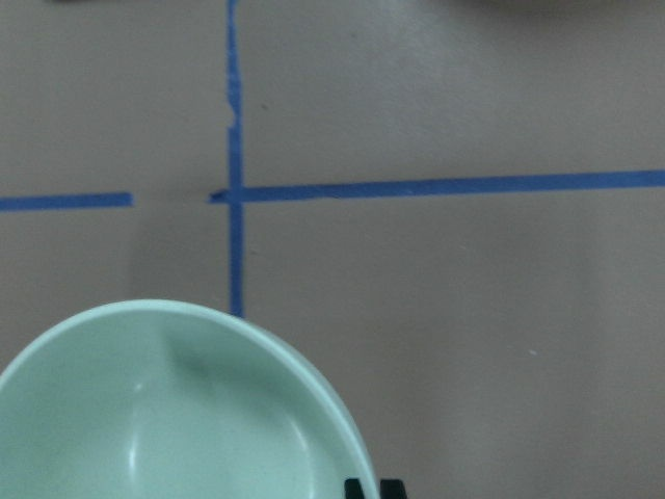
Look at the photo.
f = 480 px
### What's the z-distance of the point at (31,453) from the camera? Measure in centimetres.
18.8 cm

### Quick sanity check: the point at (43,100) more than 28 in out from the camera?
No

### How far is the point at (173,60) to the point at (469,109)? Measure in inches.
7.9 in

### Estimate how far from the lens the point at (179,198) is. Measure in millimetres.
322 mm

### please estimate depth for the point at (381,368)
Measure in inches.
11.8 in

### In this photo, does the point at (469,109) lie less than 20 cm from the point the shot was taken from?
No

